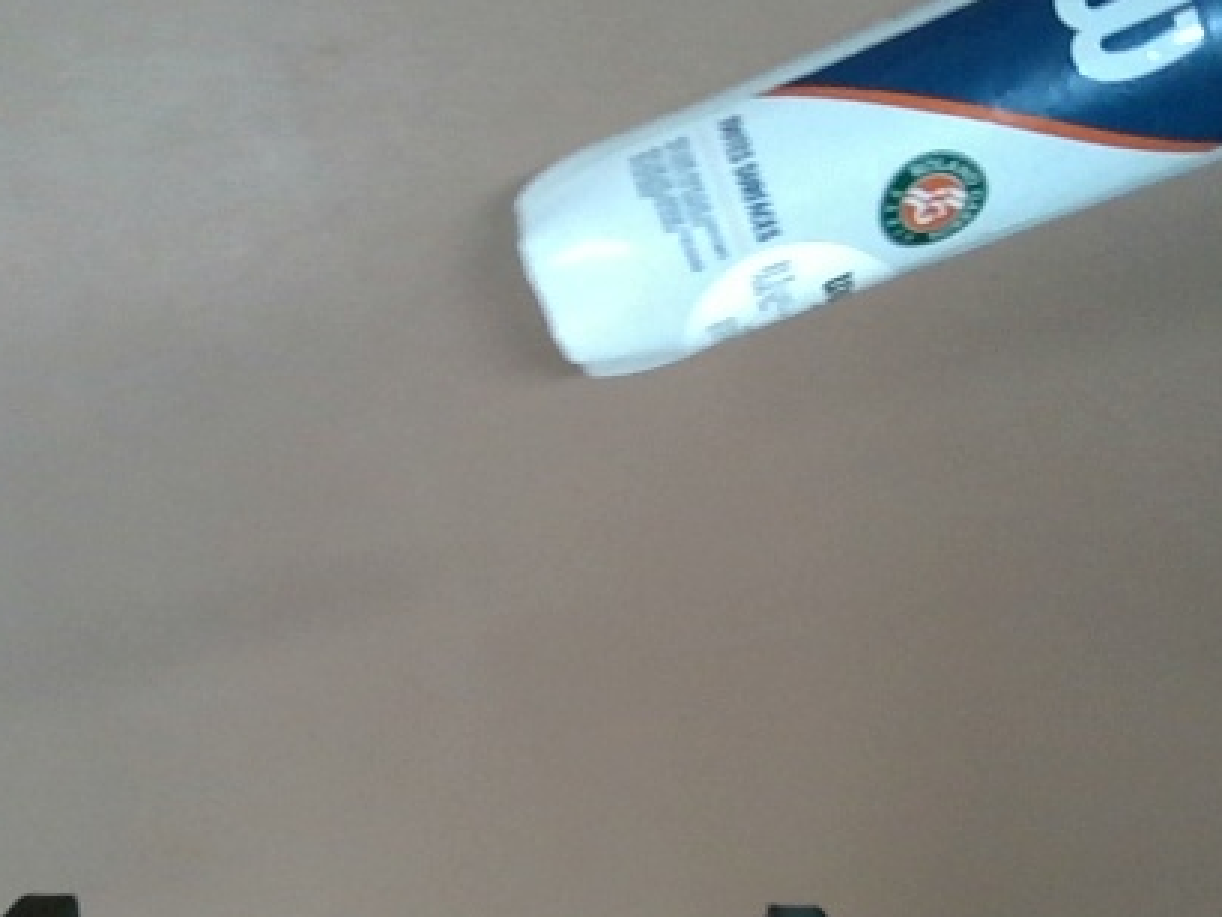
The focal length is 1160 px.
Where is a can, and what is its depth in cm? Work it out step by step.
Pixel: (1127, 58)
Edge pixels: (867, 34), (959, 248)
Size in pixels = √((959 − 867)² + (248 − 34)²) = 233 px
Actual size ≈ 6.6 cm
Distance from the camera = focal length × actual size ÷ size in pixels = 1160 × 6.6 ÷ 233 = 32.9 cm
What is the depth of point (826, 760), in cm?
48.5
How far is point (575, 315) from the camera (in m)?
0.358
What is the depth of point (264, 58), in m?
0.411
